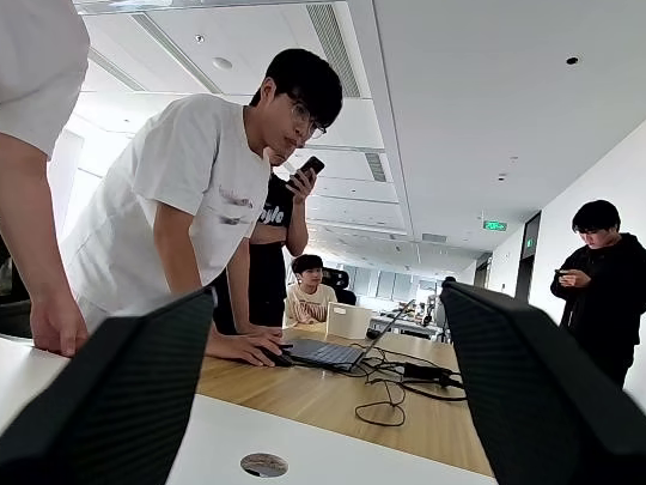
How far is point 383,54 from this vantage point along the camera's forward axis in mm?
2211

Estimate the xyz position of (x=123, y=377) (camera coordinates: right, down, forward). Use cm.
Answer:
(-3.4, 2.3, 6.3)

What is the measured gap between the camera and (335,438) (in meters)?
0.43

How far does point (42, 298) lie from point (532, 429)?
0.72 m

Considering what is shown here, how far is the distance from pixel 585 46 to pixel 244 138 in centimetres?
194.9

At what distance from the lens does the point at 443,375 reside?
2.783 ft

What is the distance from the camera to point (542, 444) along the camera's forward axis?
0.06 meters

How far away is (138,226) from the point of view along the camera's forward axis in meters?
0.82

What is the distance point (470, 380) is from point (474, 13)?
2197 mm

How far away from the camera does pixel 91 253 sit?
83.7 centimetres

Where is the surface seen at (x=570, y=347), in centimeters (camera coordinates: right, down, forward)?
(4.3, 1.8, 6.1)

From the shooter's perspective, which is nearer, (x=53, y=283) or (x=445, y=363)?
(x=53, y=283)

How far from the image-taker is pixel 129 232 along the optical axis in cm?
81.7

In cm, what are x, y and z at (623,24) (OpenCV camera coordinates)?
(141.8, -102.8, 164.9)

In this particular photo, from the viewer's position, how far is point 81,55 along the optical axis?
69.3 centimetres

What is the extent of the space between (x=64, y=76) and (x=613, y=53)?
235.1 cm

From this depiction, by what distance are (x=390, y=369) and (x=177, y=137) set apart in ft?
2.40

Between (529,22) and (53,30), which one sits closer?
(53,30)

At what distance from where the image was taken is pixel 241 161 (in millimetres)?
883

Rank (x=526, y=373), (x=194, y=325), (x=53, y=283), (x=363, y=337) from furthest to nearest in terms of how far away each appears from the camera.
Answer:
(x=363, y=337) > (x=53, y=283) > (x=194, y=325) > (x=526, y=373)

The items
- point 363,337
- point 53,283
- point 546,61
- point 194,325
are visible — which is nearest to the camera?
point 194,325

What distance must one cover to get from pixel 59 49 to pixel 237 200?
41.3 centimetres
